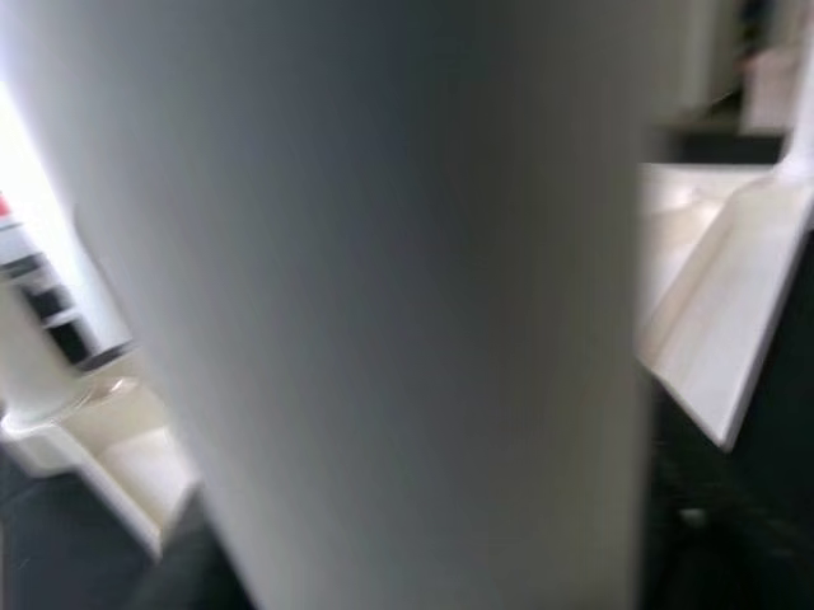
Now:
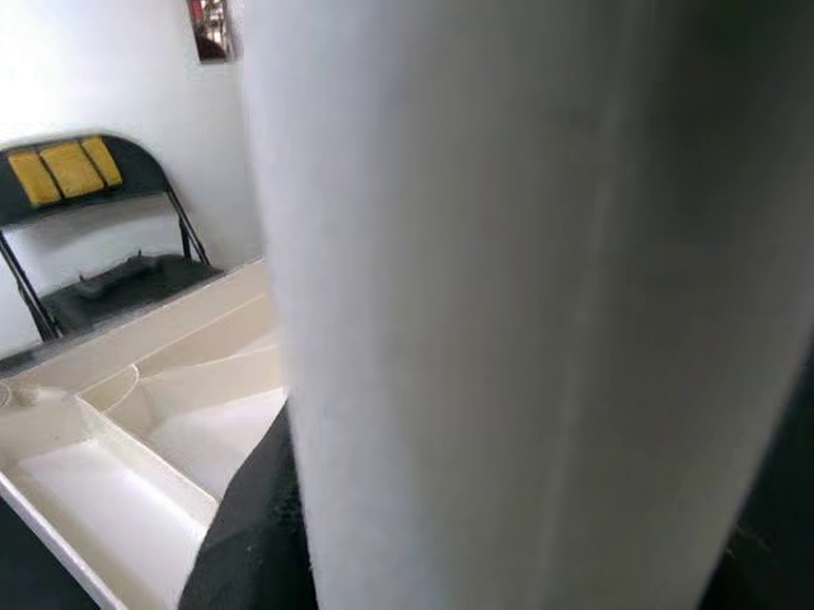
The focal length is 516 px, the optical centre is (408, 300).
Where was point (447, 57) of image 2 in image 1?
out of view
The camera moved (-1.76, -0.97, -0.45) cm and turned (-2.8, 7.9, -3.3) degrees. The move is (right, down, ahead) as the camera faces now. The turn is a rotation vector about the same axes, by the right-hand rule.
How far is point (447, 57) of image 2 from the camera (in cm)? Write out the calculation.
Match in image 1: out of view, so can't triangulate
Estimated depth ≈ 4.2 cm
